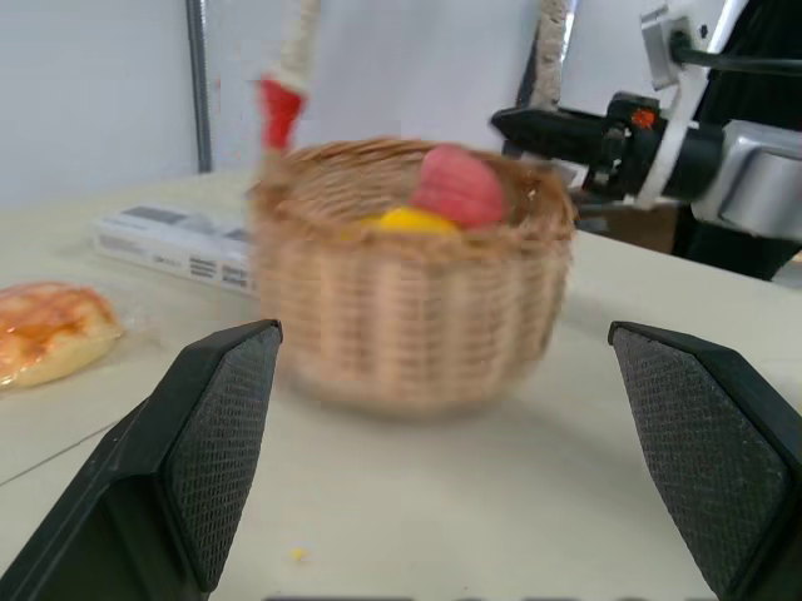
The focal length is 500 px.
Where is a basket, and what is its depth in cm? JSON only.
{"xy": [414, 299], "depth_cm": 24.2}
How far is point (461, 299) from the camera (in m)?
0.24
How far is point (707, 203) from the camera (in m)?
0.29
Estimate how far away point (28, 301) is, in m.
0.31
